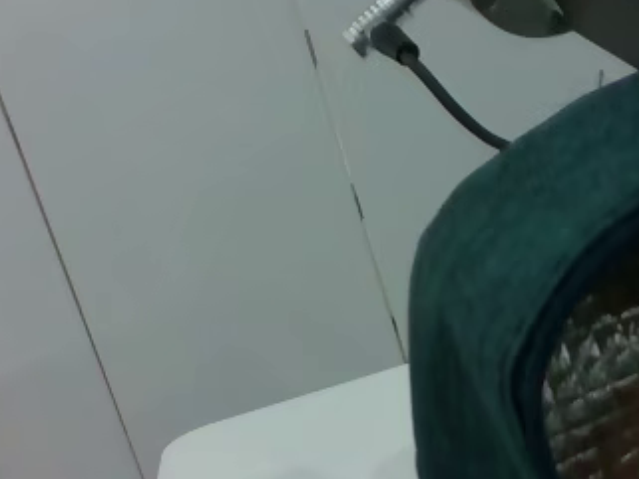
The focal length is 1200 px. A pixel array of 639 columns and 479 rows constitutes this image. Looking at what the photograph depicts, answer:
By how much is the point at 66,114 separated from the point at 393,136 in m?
0.365

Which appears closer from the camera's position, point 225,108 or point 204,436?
point 204,436

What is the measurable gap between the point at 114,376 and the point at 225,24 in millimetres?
434

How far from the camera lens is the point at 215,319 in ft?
4.625

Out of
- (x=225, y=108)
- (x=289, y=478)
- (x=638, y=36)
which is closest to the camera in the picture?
(x=638, y=36)

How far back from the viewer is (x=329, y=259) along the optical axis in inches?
54.33

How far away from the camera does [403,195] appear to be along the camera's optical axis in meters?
1.355

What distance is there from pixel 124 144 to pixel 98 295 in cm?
18.1

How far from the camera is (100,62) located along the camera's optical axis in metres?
1.359

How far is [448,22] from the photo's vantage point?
1310 millimetres

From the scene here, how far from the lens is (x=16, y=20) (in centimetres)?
135.8

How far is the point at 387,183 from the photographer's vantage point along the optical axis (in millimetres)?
1354

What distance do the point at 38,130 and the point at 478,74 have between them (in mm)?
494

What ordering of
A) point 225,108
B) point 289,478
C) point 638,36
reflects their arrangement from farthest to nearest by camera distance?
point 225,108 → point 289,478 → point 638,36

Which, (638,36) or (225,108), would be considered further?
(225,108)

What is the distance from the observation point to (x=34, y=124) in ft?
4.521

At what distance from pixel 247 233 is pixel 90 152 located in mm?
197

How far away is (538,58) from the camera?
130.5cm

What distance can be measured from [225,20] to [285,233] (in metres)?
0.244

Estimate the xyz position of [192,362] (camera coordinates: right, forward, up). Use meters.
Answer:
(-0.150, 1.426, -0.146)

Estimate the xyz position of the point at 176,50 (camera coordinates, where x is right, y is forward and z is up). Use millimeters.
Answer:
(-157, 1350, 207)

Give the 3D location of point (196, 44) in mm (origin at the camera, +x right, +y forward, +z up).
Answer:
(-135, 1347, 214)

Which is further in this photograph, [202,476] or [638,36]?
[202,476]
